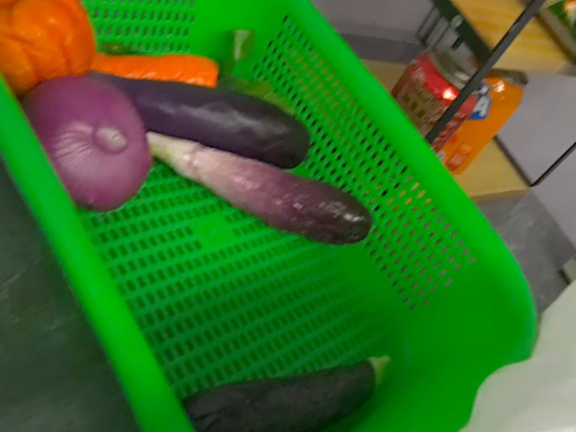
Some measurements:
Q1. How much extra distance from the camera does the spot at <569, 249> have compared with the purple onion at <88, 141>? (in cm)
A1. ~29.1 cm.

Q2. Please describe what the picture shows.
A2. The picture shows a perforated plastic basket holding several vegetables, with drink cans on a shelf in the background.

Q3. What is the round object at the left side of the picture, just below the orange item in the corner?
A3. A purple onion

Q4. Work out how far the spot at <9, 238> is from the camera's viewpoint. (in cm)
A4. ~32.5 cm.

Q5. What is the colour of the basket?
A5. Bright green

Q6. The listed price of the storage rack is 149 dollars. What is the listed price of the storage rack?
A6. 149 dollars

